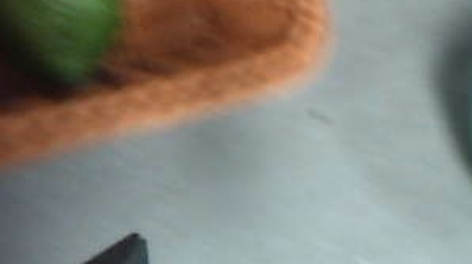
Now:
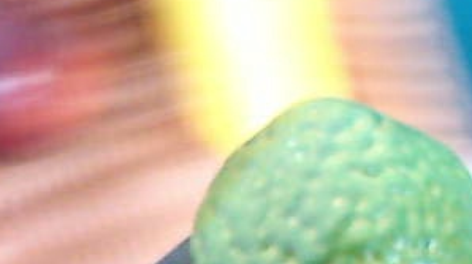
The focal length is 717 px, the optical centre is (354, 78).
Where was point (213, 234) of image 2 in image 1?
moved
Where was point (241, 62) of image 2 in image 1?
out of view
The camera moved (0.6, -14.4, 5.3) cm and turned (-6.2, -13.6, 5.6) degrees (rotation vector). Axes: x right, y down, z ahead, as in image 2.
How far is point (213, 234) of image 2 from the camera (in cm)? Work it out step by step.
Same point in image 1: it moved, so can't triangulate
Estimated depth: about 10.0 cm
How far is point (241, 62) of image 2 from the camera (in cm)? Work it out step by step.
Same point in image 1: out of view, so can't triangulate
Estimated depth: about 25.7 cm
